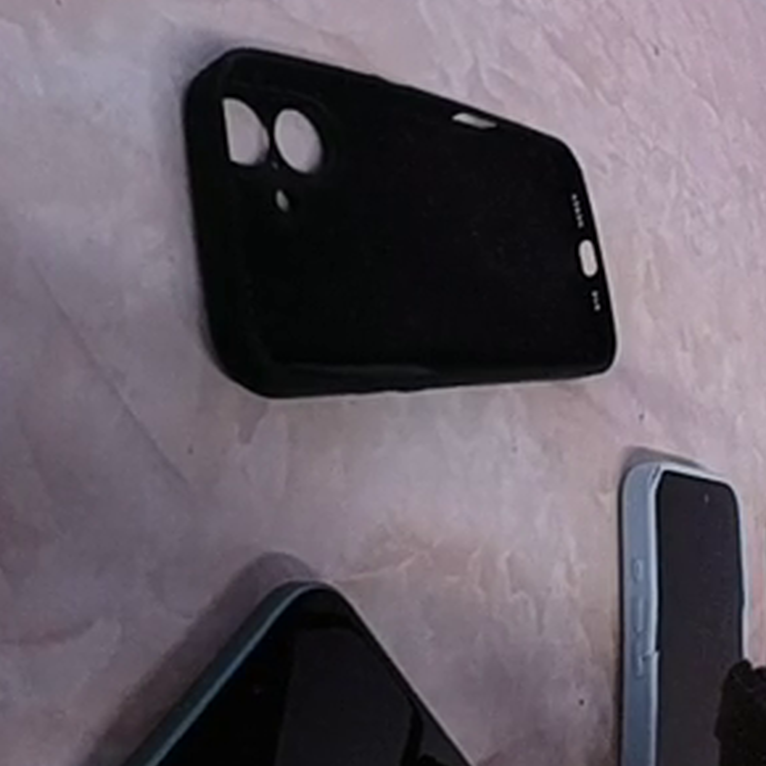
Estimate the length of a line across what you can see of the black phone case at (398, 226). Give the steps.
Real span ≈ 7.9 cm
Opposite edges: (387, 81), (412, 389)
Span in the image = sqrt((412 - 387)^2 + (389 - 81)^2) = 309 px
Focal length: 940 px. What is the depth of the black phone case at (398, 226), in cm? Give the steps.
Distance = focal length * real span / span in the image = 940 * 7.9 / 309 = 24.0 cm
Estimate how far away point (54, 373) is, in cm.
16.1
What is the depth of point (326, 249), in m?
0.209
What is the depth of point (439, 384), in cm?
22.4
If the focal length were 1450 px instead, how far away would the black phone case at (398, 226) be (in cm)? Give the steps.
Distance = focal length * real span / span in the image = 1450 * 7.9 / 309 = 37.1 cm
